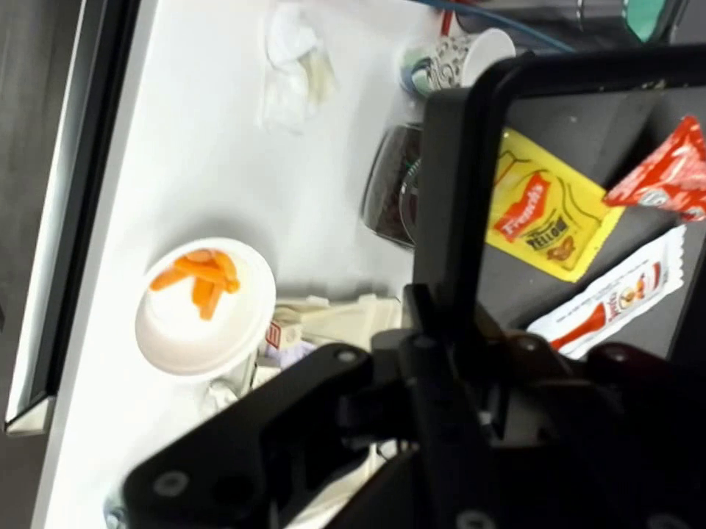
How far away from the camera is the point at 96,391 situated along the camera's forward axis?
18.76 inches

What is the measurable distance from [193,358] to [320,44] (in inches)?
12.66

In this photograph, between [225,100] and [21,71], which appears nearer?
[225,100]

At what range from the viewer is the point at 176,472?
85 mm

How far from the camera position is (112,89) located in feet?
1.370

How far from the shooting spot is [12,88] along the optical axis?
1.018m

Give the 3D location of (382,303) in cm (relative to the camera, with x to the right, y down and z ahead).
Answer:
(3.8, 5.1, 71.2)

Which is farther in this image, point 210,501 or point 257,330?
point 257,330

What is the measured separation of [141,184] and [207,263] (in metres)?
0.092

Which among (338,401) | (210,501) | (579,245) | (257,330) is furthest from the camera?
(257,330)

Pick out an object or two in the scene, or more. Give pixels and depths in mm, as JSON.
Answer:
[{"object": "red packet", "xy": [688, 175], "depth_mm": 213}, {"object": "white counter", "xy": [343, 190], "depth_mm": 613}, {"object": "yellow mustard packet", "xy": [549, 209], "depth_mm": 205}, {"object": "white sauce packet", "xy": [615, 294], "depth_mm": 245}, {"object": "black box", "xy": [449, 205], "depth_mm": 137}]

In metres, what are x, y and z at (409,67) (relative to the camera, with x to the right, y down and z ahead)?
(0.061, -0.217, 0.597)

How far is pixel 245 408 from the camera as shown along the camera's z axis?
10.2 cm

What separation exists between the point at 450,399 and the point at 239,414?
39 mm

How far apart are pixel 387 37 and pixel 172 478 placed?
0.563m

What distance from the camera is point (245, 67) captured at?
47.2cm

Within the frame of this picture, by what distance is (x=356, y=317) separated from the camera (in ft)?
2.311

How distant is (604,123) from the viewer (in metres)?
0.196
